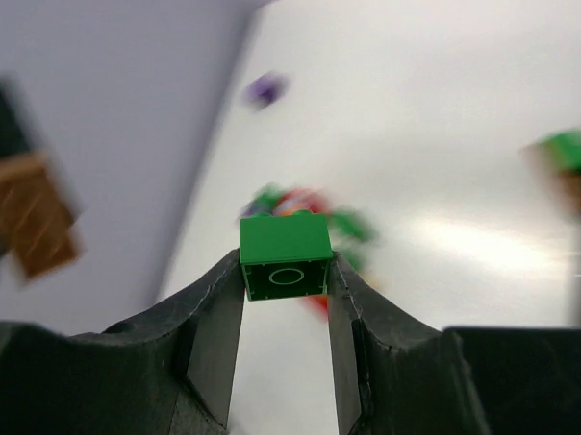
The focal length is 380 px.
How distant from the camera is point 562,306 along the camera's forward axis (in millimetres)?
279

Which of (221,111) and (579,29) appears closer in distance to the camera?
(579,29)

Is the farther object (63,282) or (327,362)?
(63,282)

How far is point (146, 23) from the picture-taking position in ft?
2.360

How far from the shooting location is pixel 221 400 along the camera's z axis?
0.104m

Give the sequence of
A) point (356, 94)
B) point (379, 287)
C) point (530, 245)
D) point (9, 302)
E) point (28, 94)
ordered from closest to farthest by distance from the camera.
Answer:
point (530, 245), point (379, 287), point (356, 94), point (28, 94), point (9, 302)

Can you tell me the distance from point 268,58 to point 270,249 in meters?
0.638

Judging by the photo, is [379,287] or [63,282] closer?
[379,287]

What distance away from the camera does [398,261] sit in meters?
0.394

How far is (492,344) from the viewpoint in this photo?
32 millimetres

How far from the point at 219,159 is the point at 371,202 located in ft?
1.297

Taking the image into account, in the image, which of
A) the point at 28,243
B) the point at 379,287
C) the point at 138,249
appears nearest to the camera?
the point at 28,243

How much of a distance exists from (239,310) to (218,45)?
0.801 meters

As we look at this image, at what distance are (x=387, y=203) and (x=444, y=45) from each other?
0.187 meters

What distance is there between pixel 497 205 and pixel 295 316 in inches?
10.84

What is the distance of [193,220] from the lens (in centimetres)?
76.5

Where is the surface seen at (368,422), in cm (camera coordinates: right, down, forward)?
(1.4, 3.7, 6.7)

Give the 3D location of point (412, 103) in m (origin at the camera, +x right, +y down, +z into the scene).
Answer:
(0.139, -0.131, 0.426)

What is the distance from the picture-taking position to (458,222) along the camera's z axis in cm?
35.5

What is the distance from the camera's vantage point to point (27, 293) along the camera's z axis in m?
0.701

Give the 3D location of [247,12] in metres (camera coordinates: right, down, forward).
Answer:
(-0.092, -0.441, 0.800)

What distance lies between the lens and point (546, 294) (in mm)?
288
